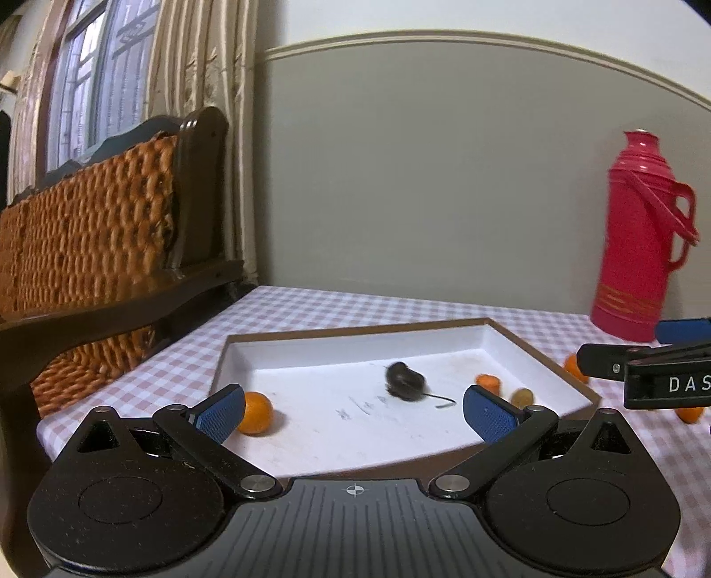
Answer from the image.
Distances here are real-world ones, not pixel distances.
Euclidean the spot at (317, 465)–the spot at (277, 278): 56.7 centimeters
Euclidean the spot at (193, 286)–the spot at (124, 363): 27.3 centimeters
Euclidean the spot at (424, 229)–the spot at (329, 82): 37.3 centimeters
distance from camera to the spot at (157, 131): 58.1 centimeters
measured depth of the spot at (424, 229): 63.0 centimeters
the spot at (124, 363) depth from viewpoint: 58.2 centimeters
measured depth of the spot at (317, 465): 23.8 centimeters
